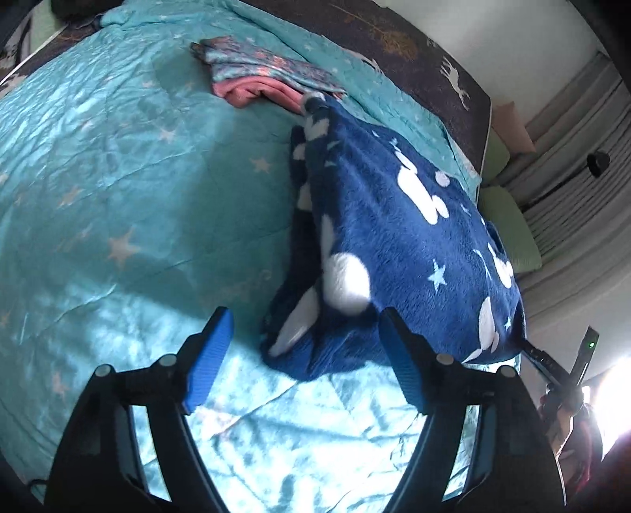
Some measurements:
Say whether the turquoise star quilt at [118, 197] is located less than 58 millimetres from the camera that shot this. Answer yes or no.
No.

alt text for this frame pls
Two black gripper fingers with blue pads reach toward a navy patterned fleece item on a turquoise star-print bed cover.

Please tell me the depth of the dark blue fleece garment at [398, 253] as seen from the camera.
Maybe 146 millimetres.

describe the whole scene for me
A gripper with blue-padded fingers is over a bed with a shiny turquoise star-print cover. A dark blue fleece item with white shapes and stars lies in front of it, with a smaller folded pile of pink and patterned blue-grey cloth behind. Grey curtains and green cushions are off to the right, and another black device with a hand near it is at the lower right.

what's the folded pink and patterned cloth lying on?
It's lying on the turquoise star-print bed cover.

